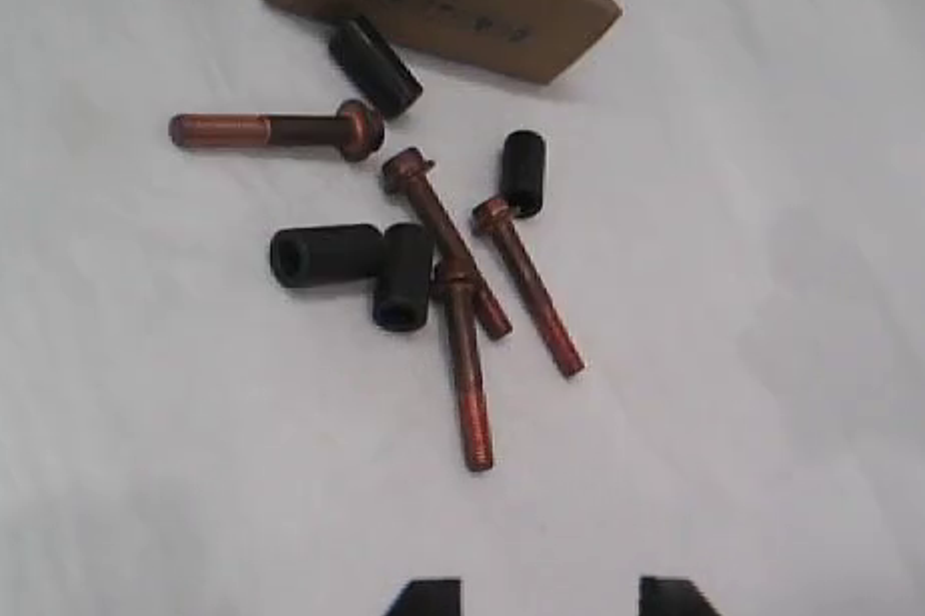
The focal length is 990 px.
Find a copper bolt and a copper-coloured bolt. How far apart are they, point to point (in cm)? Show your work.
Copper bolt: at (357, 131), depth ≈ 33.9 cm
Copper-coloured bolt: at (493, 217), depth ≈ 37.0 cm
Difference in the image plane ≈ 5.1 cm
Depth difference = 37.0 − 33.9 = 3.1 cm
Total distance = √(difference in the image plane² + depth difference²) = √(5.1² + 3.1²) = 6.0 cm
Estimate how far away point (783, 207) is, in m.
0.59
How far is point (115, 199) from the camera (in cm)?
27.6
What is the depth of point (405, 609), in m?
0.10
